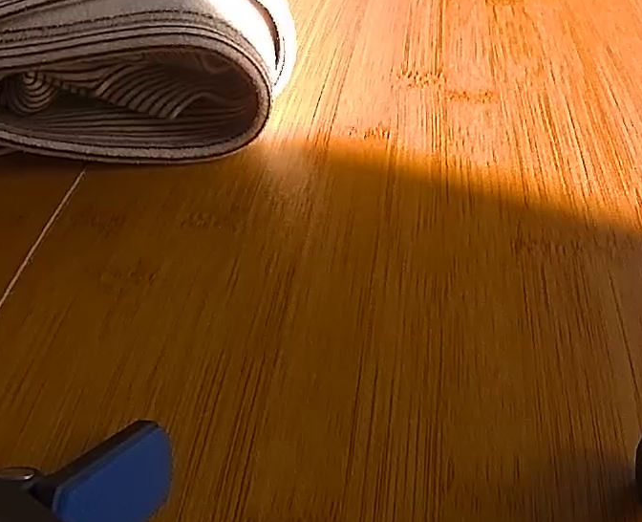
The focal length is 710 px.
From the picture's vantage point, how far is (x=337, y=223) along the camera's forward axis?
0.220 metres

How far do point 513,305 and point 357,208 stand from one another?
2.44 inches

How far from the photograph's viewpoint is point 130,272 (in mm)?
209

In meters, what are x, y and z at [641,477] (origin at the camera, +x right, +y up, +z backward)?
(0.063, -0.043, -0.127)

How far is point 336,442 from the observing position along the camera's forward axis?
0.523 feet

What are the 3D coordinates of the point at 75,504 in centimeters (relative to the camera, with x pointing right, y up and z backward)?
(-3.6, -3.5, -9.6)

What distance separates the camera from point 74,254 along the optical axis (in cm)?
21.8

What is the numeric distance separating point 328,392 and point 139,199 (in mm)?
106

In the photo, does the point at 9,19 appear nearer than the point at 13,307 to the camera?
No

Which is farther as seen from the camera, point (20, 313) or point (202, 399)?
point (20, 313)

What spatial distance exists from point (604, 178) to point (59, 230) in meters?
0.185

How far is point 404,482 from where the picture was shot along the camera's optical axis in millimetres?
149

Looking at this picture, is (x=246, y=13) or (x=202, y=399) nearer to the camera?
(x=202, y=399)

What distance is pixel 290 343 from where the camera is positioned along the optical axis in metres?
0.183

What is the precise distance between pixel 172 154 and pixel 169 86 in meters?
0.027

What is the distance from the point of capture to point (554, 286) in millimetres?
192

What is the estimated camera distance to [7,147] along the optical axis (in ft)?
0.876

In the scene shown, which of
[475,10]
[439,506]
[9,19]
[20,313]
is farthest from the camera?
[475,10]

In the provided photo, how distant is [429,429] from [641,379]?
0.184 feet

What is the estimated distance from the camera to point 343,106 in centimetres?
27.5

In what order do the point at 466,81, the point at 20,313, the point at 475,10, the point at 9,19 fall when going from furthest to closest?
the point at 475,10 → the point at 466,81 → the point at 9,19 → the point at 20,313

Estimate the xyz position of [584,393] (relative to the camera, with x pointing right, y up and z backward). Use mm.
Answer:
(64, -32, -163)

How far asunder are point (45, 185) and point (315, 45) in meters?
0.143
